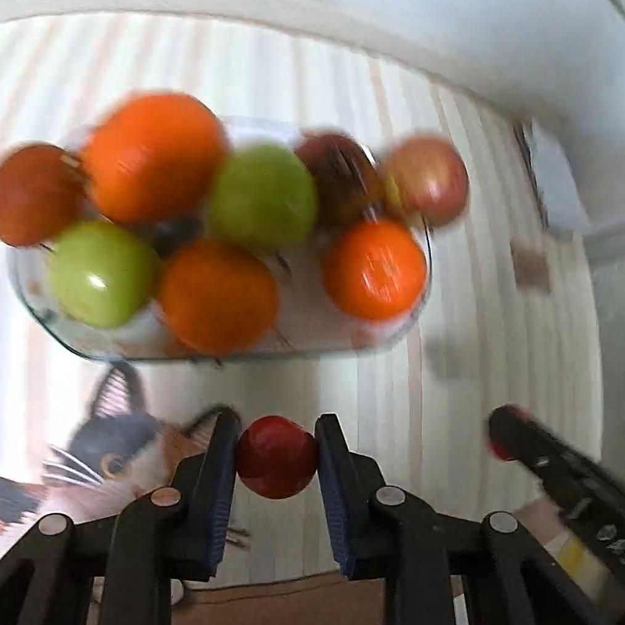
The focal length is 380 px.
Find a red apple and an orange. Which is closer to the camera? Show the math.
Red apple: pixel (276, 453), depth ≈ 10.5 cm
Orange: pixel (153, 160), depth ≈ 16.2 cm
Depths: 10.5 < 16.2
Answer: red apple
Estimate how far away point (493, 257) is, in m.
0.318
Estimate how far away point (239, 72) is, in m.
0.266
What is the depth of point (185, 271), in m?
0.182
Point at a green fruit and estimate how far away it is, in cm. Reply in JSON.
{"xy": [102, 271], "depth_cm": 16.8}
